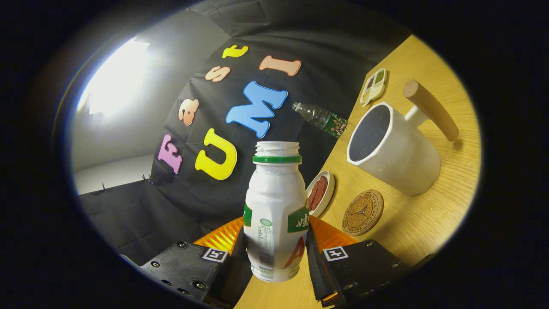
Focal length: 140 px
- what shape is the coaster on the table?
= the coaster is round.
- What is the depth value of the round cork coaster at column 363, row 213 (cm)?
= 19.9
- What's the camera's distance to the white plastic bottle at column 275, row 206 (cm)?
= 9.2
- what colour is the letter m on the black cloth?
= the letter m is blue.
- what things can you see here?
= i can see a white bottle held in a gripper, a mug with a wooden handle, a coaster, a clear bottle lying down, a couple of small items on the table and colourful letters on black cloth.
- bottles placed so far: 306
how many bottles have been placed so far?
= 306 bottles
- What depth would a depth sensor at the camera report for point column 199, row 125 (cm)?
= 84.5
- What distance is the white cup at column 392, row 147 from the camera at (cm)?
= 9.2
